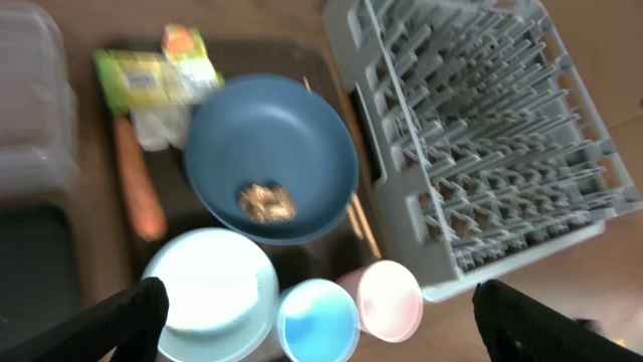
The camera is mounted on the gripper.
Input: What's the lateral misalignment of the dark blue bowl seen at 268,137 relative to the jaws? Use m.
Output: left 0.07
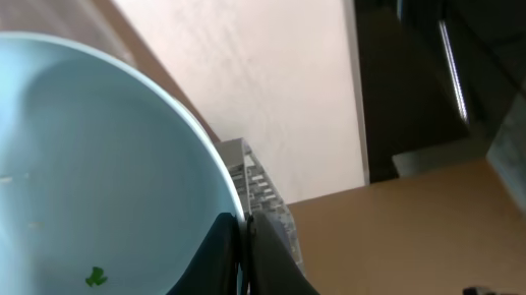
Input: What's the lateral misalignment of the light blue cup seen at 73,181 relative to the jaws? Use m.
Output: left 0.06
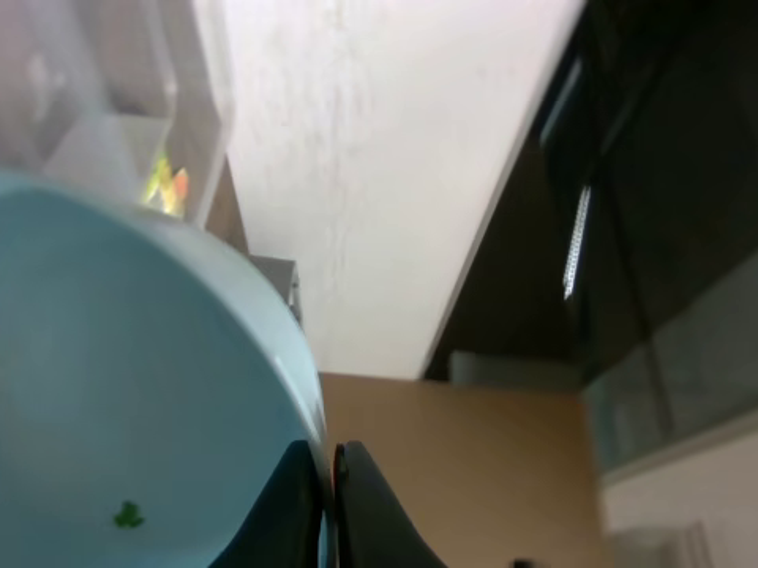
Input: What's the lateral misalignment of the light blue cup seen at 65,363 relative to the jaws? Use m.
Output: left 0.07
